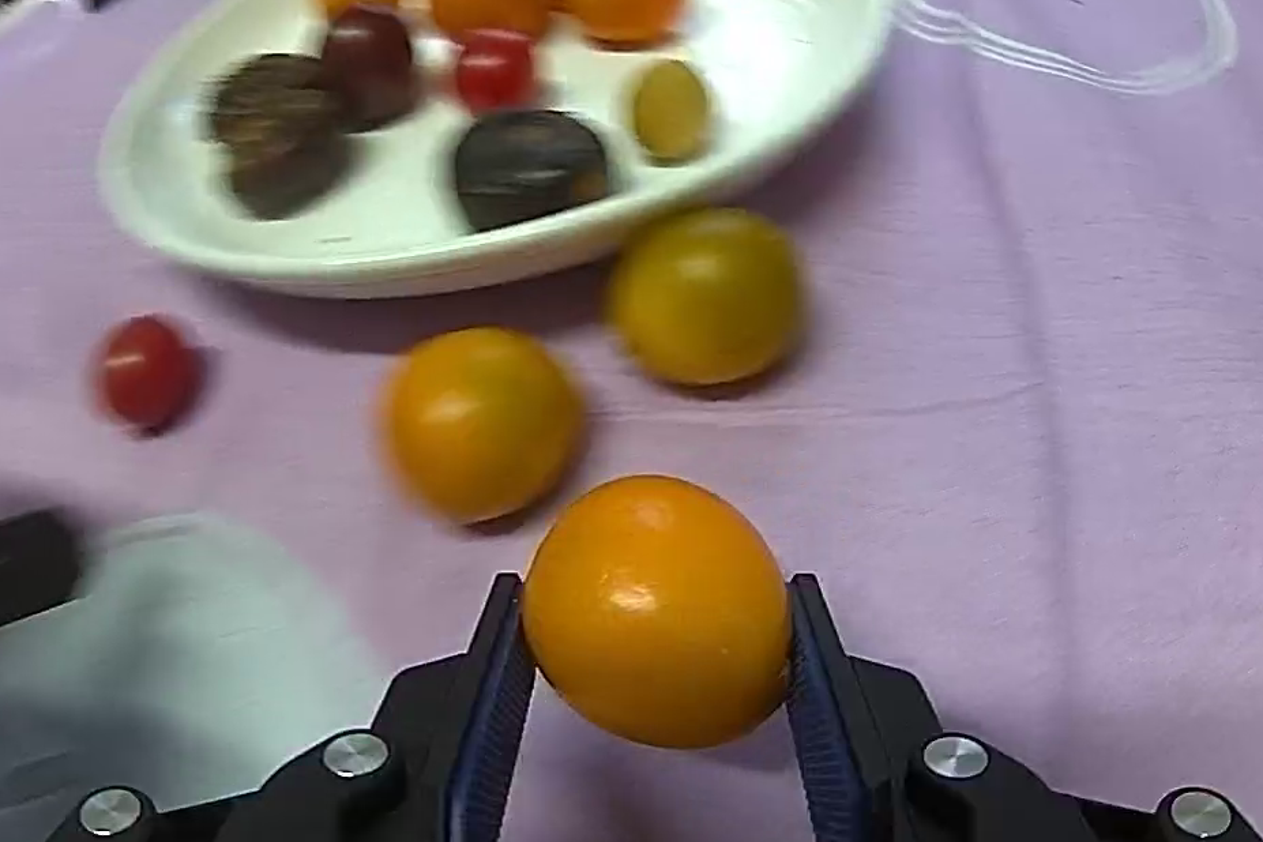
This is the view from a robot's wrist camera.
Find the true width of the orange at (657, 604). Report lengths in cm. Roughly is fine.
3 cm
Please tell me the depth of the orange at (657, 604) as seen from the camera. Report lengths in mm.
101 mm
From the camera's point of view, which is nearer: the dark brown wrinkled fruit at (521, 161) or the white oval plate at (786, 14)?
the dark brown wrinkled fruit
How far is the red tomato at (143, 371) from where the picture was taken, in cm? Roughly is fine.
18 cm
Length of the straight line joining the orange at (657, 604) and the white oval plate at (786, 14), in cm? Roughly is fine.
23 cm
